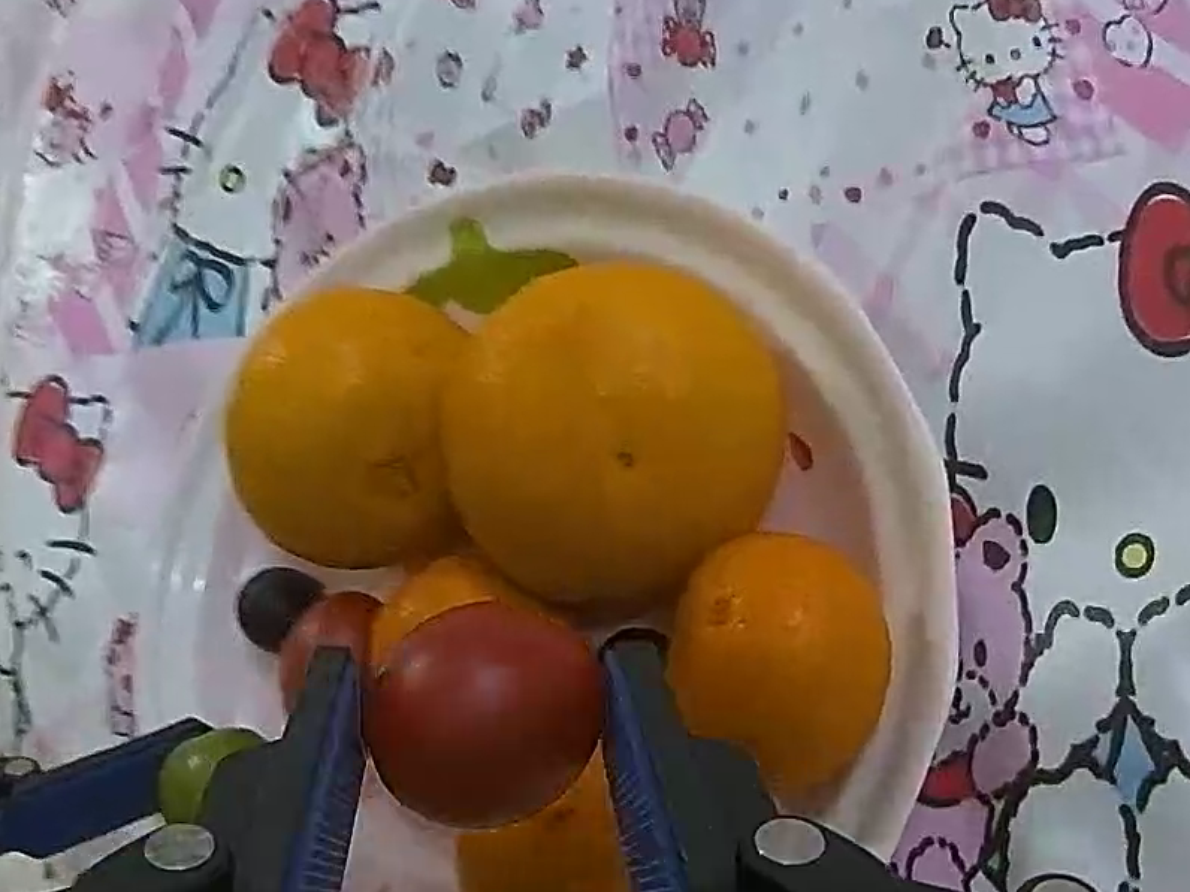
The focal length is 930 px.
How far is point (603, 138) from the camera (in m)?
0.209
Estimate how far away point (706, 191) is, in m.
0.195
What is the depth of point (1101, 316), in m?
0.133
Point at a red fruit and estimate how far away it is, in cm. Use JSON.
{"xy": [483, 716], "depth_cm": 11.3}
